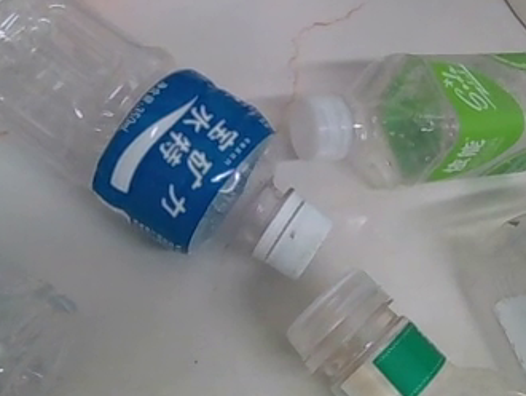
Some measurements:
- If a detector's box slid from the blue-label bottle at pixel column 169, row 154 onto the green-label bottle at pixel column 456, row 112 by mistake, did it slide right or left? Answer in JSON.
- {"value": "right"}
- Which direction, right or left from the camera's perspective, does the green-label bottle at pixel column 456, row 112 travel if someone pushes it directly away from the blue-label bottle at pixel column 169, row 154? Answer in JSON.
- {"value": "right"}
